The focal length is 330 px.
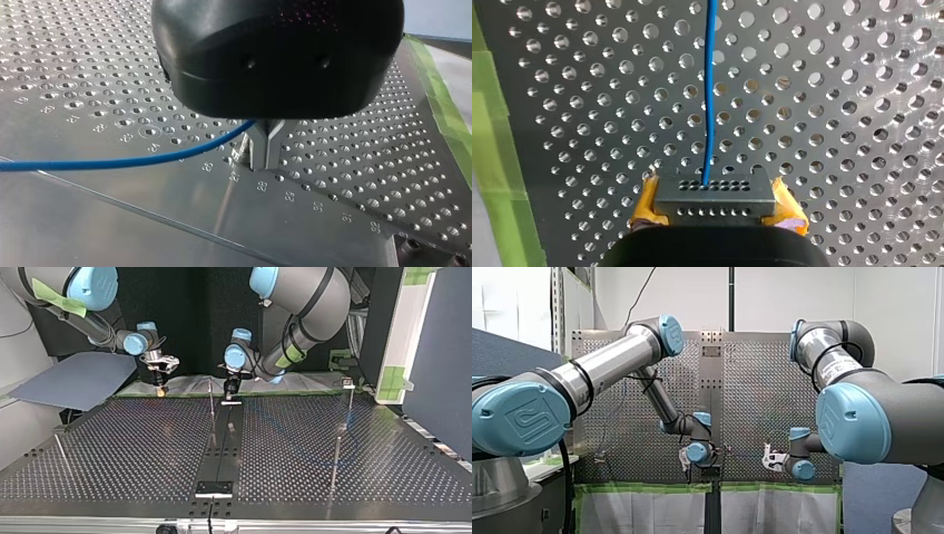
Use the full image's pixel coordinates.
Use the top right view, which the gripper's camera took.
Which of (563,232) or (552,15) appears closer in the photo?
(552,15)

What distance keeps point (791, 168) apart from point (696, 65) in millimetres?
97

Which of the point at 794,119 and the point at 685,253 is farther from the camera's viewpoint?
the point at 794,119

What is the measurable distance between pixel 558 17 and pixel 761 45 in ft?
0.42

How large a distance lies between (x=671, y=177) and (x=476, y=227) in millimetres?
252

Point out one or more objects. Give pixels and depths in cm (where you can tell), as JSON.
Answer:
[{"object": "grey connector", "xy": [716, 195], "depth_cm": 11.1}, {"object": "blue cable", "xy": [710, 84]}]

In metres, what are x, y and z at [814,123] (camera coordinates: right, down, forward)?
(0.069, -0.012, 0.220)

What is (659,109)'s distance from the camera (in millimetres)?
228

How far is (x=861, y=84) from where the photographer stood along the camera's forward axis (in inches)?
8.20

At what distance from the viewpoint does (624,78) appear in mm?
223

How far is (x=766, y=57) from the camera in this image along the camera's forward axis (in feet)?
0.68

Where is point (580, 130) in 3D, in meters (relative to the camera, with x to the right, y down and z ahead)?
(-0.093, -0.009, 0.241)

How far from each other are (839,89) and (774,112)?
4.3cm

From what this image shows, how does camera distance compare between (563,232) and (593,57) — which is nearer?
(593,57)

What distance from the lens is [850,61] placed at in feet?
0.67

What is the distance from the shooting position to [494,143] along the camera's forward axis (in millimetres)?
251

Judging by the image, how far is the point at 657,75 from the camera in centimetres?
22.0

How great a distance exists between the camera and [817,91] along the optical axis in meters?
0.21
